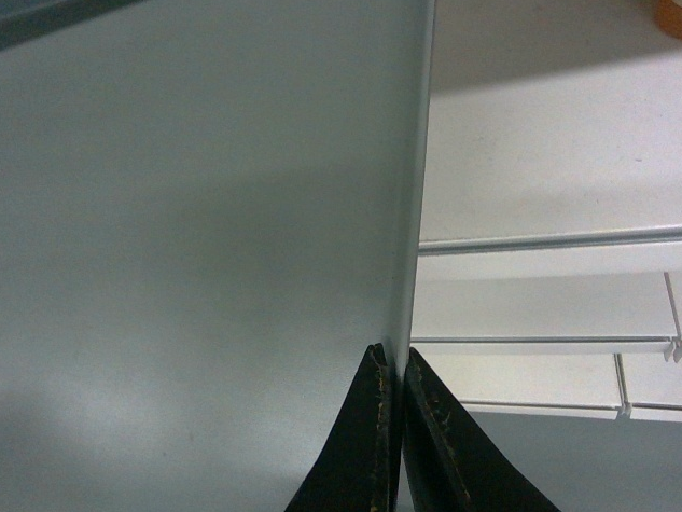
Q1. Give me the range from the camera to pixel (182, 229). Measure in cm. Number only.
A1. 13.6

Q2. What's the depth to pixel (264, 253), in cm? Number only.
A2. 12.4

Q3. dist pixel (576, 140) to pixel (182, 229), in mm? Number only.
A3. 262

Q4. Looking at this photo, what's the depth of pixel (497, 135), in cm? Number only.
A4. 30.4

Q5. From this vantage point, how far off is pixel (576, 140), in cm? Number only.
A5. 28.2

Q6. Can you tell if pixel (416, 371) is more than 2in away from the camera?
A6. Yes.

